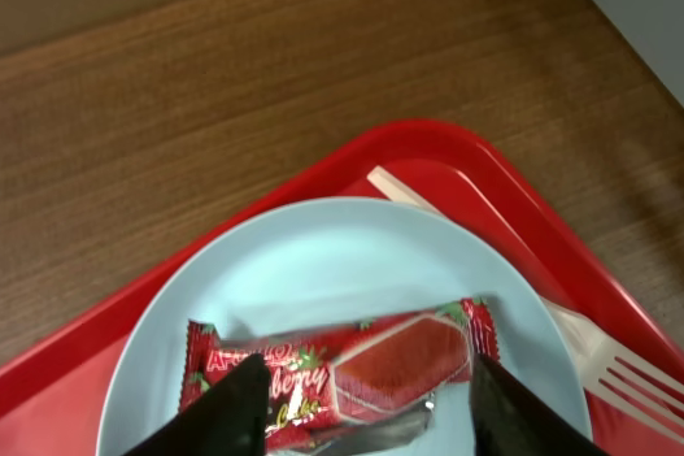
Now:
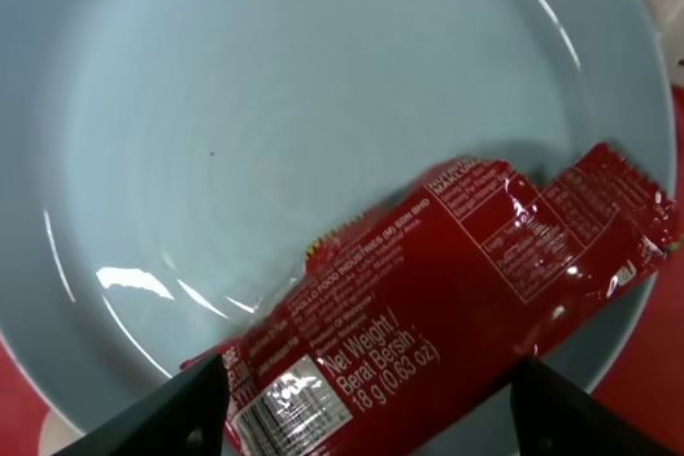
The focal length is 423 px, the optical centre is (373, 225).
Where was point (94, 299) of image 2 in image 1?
out of view
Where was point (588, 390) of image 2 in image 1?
on the gripper
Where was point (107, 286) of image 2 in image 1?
out of view
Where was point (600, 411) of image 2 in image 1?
on the gripper
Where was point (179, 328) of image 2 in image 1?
out of view
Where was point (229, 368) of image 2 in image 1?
on the gripper
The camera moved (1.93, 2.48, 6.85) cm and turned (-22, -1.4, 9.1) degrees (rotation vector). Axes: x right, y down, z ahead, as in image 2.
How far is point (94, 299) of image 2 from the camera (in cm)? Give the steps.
In image 1: out of view, so can't triangulate
Estimated depth ≈ 12.9 cm
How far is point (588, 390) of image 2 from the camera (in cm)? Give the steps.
In image 1: it moves with the camera, so can't triangulate
Estimated depth ≈ 10.2 cm
